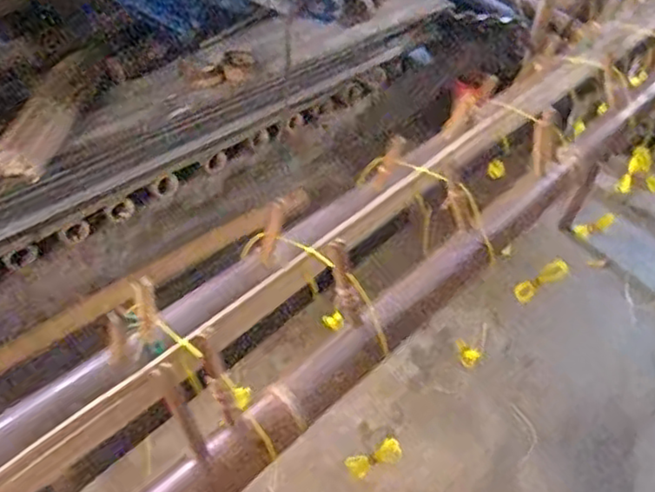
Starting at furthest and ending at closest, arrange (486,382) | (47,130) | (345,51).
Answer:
(345,51)
(486,382)
(47,130)

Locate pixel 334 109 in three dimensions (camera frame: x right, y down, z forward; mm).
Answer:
(23, -416, 2005)

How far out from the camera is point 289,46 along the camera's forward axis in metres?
1.818

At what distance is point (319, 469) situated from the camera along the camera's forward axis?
1434mm

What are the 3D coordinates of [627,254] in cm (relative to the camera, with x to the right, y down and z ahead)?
(86.5, 2.4, 188.7)

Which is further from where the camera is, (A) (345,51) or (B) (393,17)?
(B) (393,17)

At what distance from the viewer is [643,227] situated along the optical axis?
1.917 metres

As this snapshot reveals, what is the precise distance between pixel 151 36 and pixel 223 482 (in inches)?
51.21

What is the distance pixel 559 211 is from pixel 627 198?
244 mm

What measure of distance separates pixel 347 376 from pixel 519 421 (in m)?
1.122

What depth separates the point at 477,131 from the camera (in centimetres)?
79.1

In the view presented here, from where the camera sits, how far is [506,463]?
1454 mm

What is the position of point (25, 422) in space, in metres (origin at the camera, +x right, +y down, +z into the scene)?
(-0.244, 0.142, 0.530)

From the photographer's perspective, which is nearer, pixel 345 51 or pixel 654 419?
pixel 654 419

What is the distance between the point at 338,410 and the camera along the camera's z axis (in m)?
1.504

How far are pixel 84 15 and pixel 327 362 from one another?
1.189 metres

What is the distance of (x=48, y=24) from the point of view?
1418 millimetres

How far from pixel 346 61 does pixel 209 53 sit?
0.454 metres

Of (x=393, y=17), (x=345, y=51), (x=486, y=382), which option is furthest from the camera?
(x=393, y=17)

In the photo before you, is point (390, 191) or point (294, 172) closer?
point (390, 191)

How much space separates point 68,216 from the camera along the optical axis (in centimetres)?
157.5

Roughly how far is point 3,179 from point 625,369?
1575mm

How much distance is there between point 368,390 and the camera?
1.551 meters
